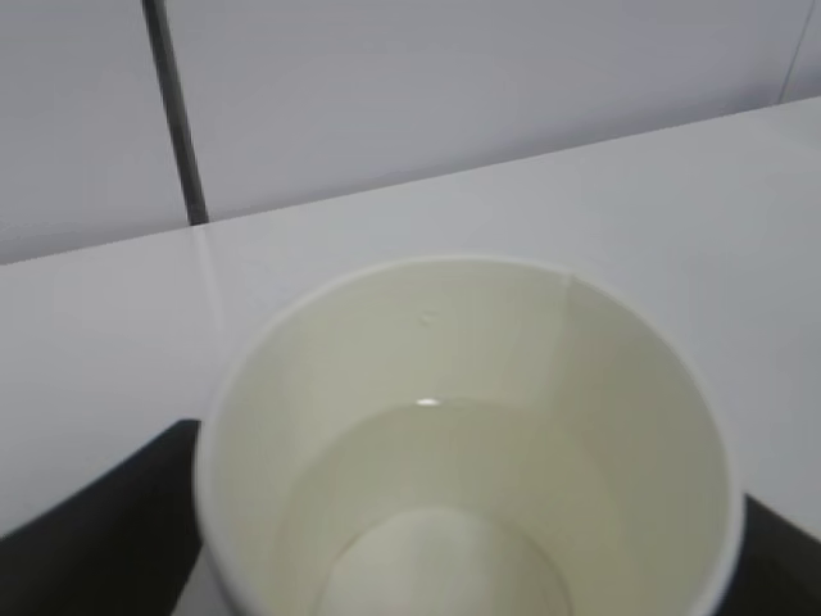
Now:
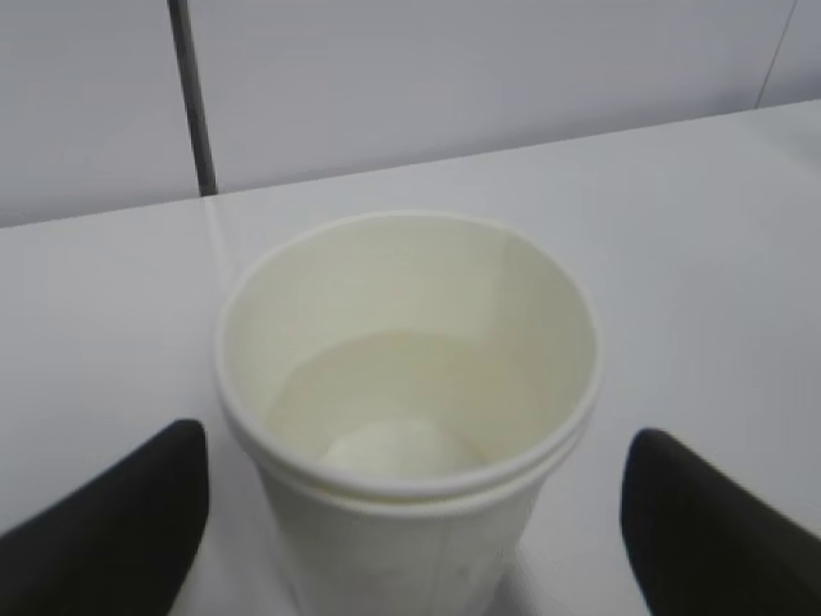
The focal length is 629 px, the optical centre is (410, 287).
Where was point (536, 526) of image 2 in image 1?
out of view
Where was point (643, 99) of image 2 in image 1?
[662, 96]
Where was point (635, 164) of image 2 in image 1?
[662, 167]
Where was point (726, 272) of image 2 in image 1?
[781, 286]
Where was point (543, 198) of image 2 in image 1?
[566, 208]
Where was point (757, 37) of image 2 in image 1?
[779, 26]
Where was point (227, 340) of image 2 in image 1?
[220, 451]
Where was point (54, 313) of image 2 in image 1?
[21, 369]
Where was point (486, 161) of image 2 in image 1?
[500, 169]
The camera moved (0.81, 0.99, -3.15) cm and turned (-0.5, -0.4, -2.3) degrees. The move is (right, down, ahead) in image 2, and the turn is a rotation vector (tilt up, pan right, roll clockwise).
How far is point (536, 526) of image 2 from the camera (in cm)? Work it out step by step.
In image 1: out of view, so can't triangulate
Depth ≈ 17.7 cm
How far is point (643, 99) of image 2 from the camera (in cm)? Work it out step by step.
In image 1: (662, 96)
Lens distortion: small
Without the rotation = (662, 96) rotated by (0.5, 0.4, 2.3) degrees = (675, 100)
Disparity in x = 675 − 643 = 32 px
Pixels from centre = 675 − 410 = 265 px
Depth = (focal length × move right − pixels from centre × move ahead) / disparity = (629 × 0.81 − 265 × (-3.15)) / 32 = (509.49 − (-834.75)) / 32 = 1344.24 / 32 = 42.0 cm
